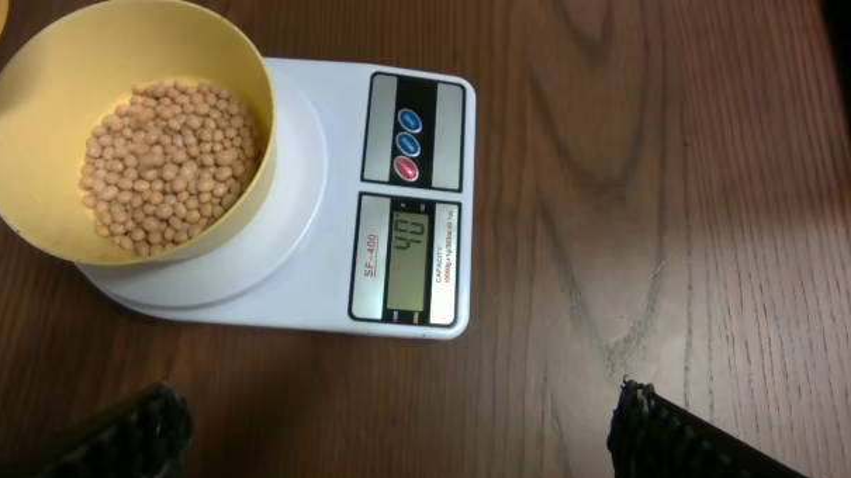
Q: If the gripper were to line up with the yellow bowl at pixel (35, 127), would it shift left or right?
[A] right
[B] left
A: [B]
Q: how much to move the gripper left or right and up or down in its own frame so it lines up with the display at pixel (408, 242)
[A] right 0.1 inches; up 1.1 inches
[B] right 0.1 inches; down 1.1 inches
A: [B]
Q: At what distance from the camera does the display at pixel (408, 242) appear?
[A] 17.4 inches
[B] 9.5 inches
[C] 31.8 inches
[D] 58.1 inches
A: [B]
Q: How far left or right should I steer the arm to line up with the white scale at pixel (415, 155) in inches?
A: right 0.3 inches
